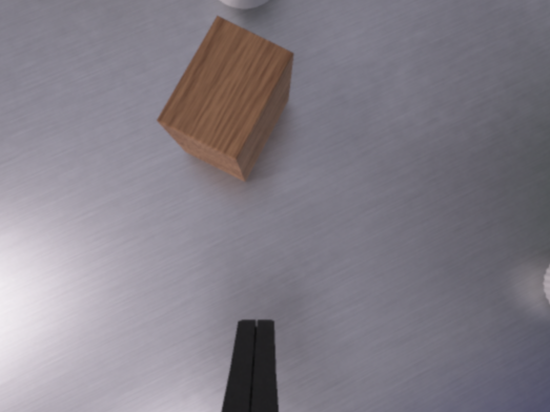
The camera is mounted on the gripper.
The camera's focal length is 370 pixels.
<question>What distance separates the block at pixel [229, 98] from the camera? Use cm. Round it.</question>
<answer>17</answer>
<question>Camera-to-spot at pixel [277, 53] range? Use cm. Round it.</question>
<answer>18</answer>
<question>What depth does the camera see the spot at pixel [464, 344] at? Use cm. Round it.</question>
<answer>22</answer>
<question>In this picture, how far from the camera is the spot at pixel [174, 408]? Use cm. Round it.</question>
<answer>21</answer>
<question>Roughly how far is the spot at pixel [174, 408] from the block at pixel [229, 98] in the actual scene? Use cm. Round it.</question>
<answer>17</answer>
<question>Is the spot at pixel [72, 54] more than 35cm from where the picture was taken?</question>
<answer>Nope.</answer>
